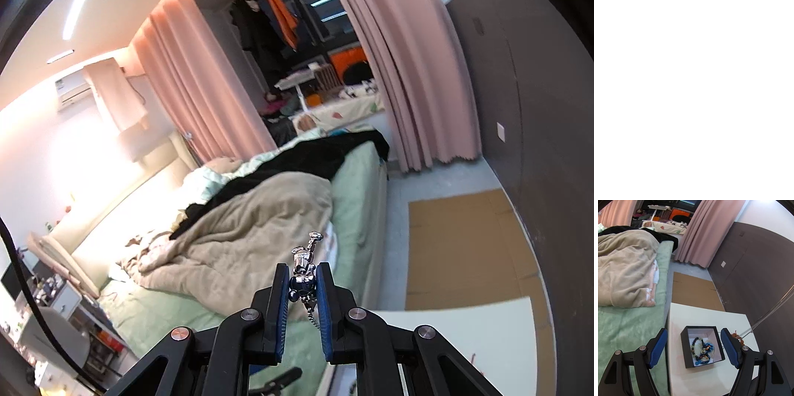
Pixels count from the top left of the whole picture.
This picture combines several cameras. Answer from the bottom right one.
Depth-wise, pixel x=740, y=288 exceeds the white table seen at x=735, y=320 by 0.580 m.
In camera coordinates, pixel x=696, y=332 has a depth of 0.294 m.
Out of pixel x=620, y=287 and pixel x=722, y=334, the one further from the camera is pixel x=620, y=287.
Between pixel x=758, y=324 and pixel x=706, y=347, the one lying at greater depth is pixel x=758, y=324.
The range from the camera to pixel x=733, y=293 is 1.112 m.
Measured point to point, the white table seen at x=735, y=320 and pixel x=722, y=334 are 0.383 m apart.
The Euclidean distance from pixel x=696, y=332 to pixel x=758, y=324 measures 0.723 m.
